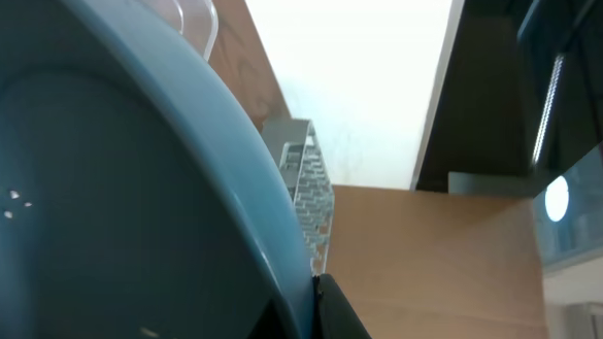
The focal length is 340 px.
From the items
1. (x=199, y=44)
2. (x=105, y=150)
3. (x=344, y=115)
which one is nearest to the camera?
(x=105, y=150)

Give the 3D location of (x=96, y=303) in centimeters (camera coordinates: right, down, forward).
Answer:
(-8.1, 5.3, 13.1)

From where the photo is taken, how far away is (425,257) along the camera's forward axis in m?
1.132

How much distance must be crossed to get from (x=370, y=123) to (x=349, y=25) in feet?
1.065

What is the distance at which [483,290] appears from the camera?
105.9 cm

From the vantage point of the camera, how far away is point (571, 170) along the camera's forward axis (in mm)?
2629

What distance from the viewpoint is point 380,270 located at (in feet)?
3.742

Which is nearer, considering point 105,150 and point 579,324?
point 105,150

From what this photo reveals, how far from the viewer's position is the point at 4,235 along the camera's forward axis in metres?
0.129

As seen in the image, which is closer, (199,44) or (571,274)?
(199,44)

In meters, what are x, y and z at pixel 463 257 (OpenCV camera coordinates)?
(0.542, 0.293, 1.109)

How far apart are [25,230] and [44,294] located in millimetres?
28

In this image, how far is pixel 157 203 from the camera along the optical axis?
4.31 inches

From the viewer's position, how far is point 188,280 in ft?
0.384

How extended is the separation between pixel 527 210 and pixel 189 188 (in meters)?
1.307

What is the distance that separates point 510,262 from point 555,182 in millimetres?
2167

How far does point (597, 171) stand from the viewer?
96.22 inches

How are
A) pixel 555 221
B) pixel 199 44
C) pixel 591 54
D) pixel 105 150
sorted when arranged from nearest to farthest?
pixel 105 150
pixel 199 44
pixel 591 54
pixel 555 221

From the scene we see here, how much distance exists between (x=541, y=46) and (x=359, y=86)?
2.499 m

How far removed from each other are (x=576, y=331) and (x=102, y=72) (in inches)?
133.76

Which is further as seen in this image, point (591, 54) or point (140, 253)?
point (591, 54)

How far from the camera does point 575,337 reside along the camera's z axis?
8.023 feet

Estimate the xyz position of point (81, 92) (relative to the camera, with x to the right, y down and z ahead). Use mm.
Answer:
(-68, -24, 103)
